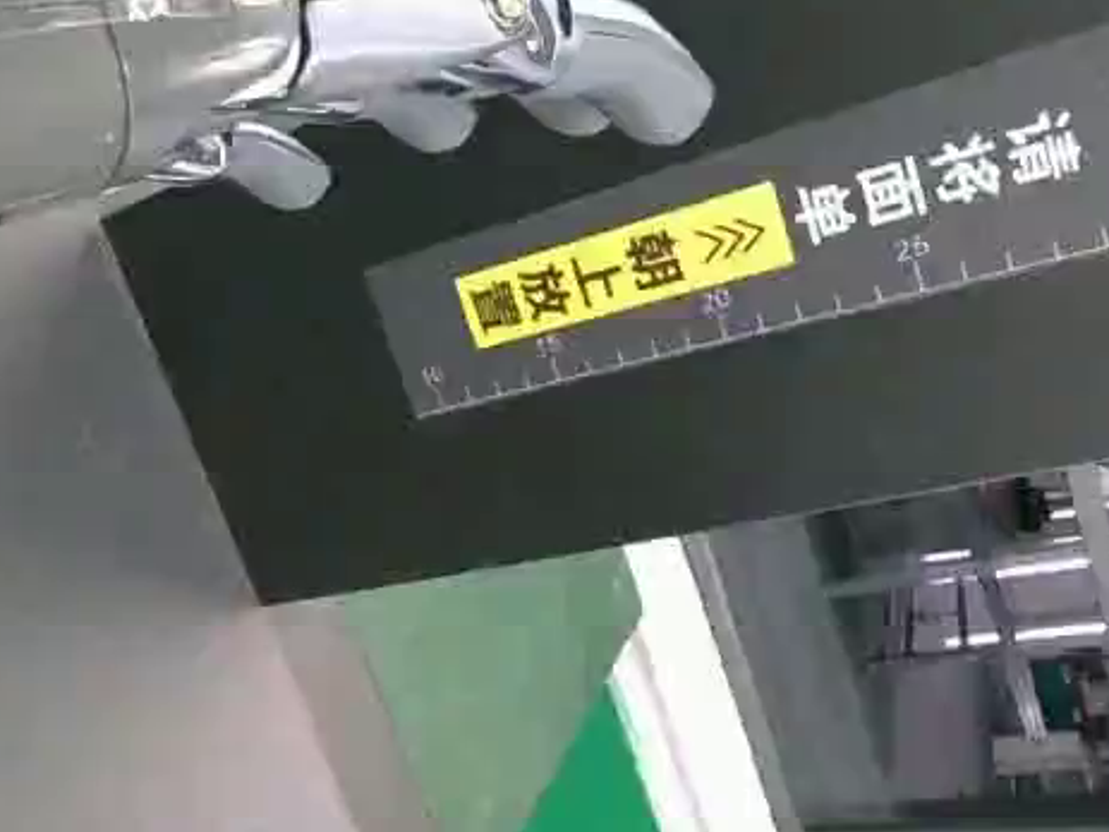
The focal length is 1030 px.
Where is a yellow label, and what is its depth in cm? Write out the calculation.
Location: (712, 240)
Edges: (464, 318), (783, 222)
Size in the image = sqrt((783 - 464)^2 + (318 - 222)^2) = 333 px
True size ≈ 9.3 cm
Distance = focal length * true size / size in the image = 1030 * 9.3 / 333 = 28.8 cm
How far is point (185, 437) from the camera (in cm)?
36.2
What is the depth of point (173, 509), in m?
0.350
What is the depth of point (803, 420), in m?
0.270
